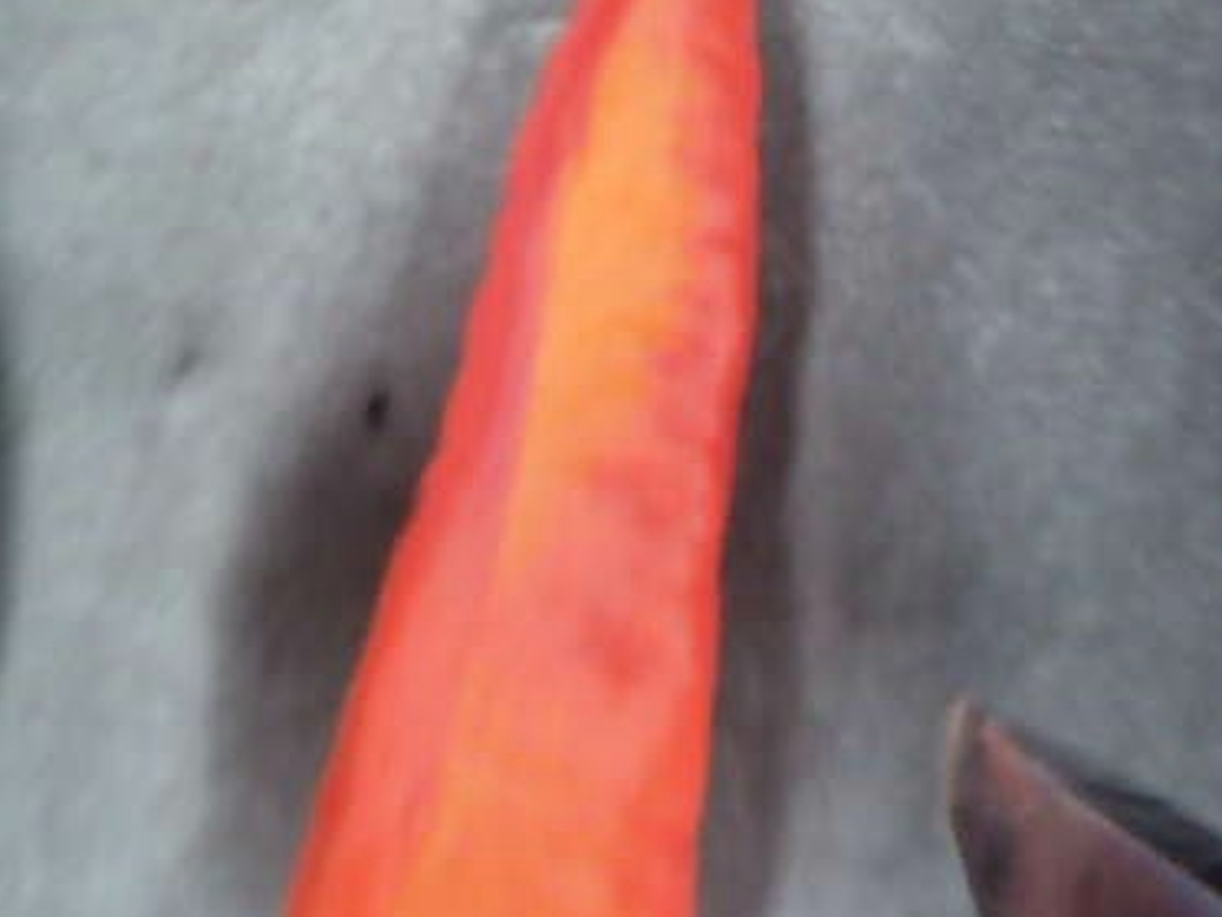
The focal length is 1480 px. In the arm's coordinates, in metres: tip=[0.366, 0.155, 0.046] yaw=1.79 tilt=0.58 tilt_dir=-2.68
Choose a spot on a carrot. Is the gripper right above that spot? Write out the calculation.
Carrot: pixel (556, 599)
Spot straight below the gripper: (446, 745)
Error right in the picture: about 0.009 m
Error up in the picture: about 0.013 m
Picture right, in the arm's axes = (cos(yaw), sin(yaw)) = (cos(1.79), sin(1.79)) = (-0.217, 0.976)
Picture up, in the arm's axes = (-sin(yaw), cos(yaw)) = (-0.976, -0.217)
Move = error right * picture right + error up * picture up = 0.009 * (-0.217, 0.976) + 0.013 * (-0.976, -0.217) = (-0.015, 0.006) m
Target = tip + move = (0.366, 0.155) + (-0.015, 0.006) = (0.351, 0.161) m
Distance to move = sqrt((-0.015)^2 + 0.006^2) = 0.016 m
Lined up (within 0.02 m)? 0.016 < 0.02, so yes
